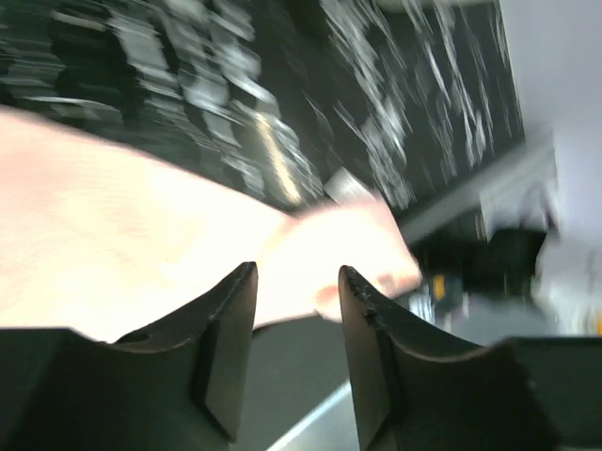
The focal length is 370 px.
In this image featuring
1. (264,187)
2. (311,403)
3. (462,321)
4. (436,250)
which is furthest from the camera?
(462,321)

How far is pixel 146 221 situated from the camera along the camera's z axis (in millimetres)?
299

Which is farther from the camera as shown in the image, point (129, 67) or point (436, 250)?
point (436, 250)

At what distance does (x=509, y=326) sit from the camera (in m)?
0.581

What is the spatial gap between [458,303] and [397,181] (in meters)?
0.204

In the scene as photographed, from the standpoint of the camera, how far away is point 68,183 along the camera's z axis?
269 mm

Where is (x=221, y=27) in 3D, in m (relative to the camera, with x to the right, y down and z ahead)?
(-0.070, -0.174, 0.313)

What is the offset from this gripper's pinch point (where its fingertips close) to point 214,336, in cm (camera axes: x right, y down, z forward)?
(-2.1, 0.9, -5.4)

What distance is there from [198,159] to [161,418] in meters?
0.276

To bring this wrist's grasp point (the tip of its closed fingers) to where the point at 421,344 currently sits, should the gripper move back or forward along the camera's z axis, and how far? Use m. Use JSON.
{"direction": "back", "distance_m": 0.076}

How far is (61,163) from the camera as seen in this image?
10.47 inches

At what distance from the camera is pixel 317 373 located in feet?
1.303

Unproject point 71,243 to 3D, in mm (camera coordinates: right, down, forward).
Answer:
(-174, 11, 274)

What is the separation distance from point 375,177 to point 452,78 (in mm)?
178

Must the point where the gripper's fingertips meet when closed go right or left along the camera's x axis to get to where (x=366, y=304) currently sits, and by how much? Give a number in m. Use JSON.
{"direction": "right", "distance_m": 0.022}

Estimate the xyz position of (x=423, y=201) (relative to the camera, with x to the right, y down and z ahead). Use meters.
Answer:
(0.152, -0.034, 0.459)

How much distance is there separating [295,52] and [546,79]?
434 millimetres

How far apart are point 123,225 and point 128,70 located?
4.76 inches

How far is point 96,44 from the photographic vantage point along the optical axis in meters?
0.269

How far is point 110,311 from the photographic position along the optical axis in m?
0.292

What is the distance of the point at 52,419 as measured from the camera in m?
0.040

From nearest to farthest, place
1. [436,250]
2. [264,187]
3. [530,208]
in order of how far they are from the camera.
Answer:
[264,187] → [436,250] → [530,208]

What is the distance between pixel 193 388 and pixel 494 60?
57.5cm

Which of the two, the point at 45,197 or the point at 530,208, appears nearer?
the point at 45,197

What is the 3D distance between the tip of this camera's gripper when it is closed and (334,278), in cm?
23.7

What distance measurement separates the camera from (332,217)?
0.382 m
